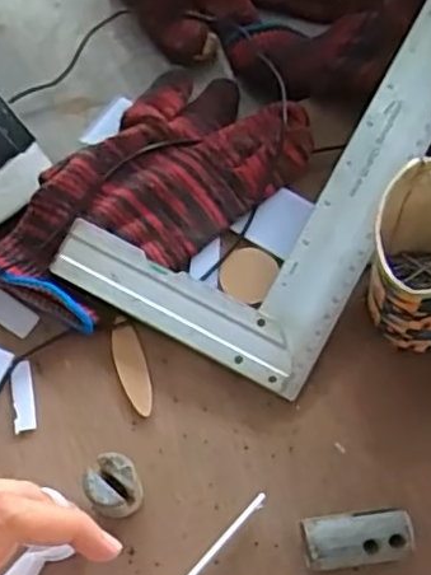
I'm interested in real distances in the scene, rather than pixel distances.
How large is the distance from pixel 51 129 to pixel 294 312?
0.209m

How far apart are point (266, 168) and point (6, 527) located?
0.808ft

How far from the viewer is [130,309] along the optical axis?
401 mm

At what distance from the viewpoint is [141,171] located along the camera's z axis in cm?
43.7

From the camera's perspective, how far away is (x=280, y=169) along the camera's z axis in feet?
1.424

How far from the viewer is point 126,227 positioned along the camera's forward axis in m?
0.426

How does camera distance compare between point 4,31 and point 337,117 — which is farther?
point 4,31

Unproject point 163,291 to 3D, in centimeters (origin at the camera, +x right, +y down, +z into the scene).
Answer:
(-2.8, 0.3, 39.9)

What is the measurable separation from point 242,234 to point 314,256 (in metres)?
0.047

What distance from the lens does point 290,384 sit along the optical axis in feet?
1.272

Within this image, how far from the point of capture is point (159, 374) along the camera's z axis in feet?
1.306

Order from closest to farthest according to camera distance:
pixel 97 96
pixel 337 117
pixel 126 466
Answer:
pixel 126 466 < pixel 337 117 < pixel 97 96

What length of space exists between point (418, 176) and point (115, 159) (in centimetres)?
17.8

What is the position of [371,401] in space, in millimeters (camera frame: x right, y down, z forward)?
(84, 61, 391)

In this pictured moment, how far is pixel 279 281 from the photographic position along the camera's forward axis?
0.403 meters

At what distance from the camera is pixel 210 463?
1.244ft

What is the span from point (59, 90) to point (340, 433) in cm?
28.6

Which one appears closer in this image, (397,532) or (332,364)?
(397,532)

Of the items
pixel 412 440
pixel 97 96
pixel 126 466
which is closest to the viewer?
pixel 126 466

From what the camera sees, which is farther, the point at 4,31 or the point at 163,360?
the point at 4,31

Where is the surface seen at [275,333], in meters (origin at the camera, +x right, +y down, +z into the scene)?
(0.032, 0.025, 0.390)

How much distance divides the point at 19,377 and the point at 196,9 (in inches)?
10.72

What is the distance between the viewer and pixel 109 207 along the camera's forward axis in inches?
16.82
